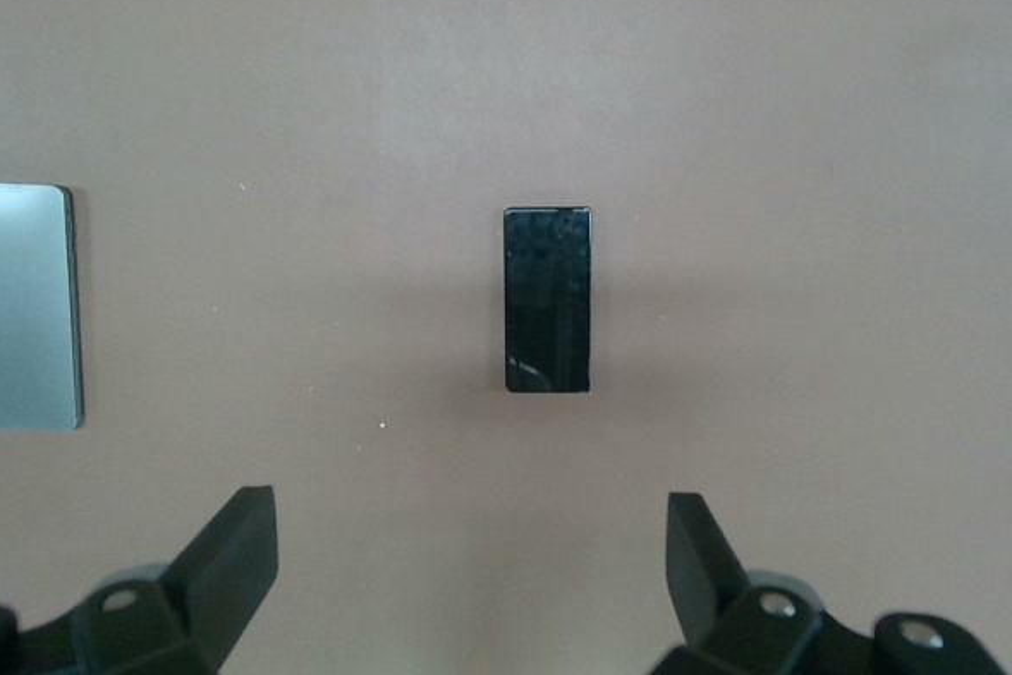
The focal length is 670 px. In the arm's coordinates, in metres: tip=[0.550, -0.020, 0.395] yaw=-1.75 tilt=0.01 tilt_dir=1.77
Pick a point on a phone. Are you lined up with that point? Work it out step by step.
Phone: pixel (547, 297)
Going straight down, the gripper lands at: (507, 281)
Offset right in the image ≈ 0.032 m
Offset up in the image ≈ -0.015 m
Image right, in the arm's axes = (cos(yaw), sin(yaw)) = (cos(-1.75), sin(-1.75)) = (-0.178, -0.984)
Image up, in the arm's axes = (-sin(yaw), cos(yaw)) = (0.984, -0.178)
Move = offset right × image right + offset up × image up = 0.032 × (-0.178, -0.984) + (-0.015) × (0.984, -0.178) = (-0.020, -0.029) m
Goal = tip + move = (0.550, -0.020) + (-0.020, -0.029) = (0.530, -0.049) m
Length of the move = √((-0.020)² + (-0.029)²) = 0.035 m
Lined up (within 0.02 m)? 0.035 ≥ 0.02, so no
